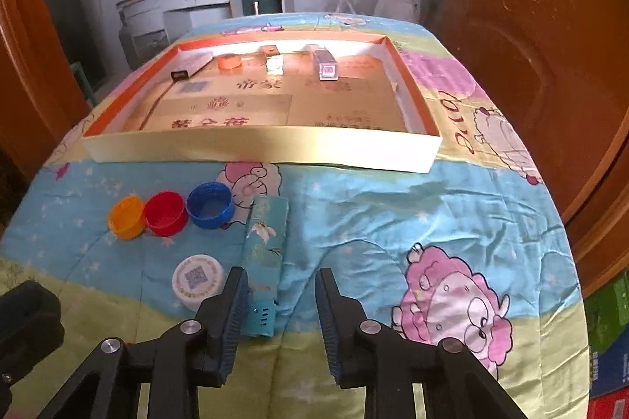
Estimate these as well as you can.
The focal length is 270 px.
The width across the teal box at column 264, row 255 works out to 2.0cm.
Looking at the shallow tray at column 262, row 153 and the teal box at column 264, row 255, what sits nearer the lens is the teal box.
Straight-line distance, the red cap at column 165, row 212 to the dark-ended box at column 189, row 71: 21.5cm.
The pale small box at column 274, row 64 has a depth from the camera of 27.9cm.
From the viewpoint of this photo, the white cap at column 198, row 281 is 13.1cm away.
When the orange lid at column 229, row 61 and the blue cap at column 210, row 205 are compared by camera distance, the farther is the orange lid.
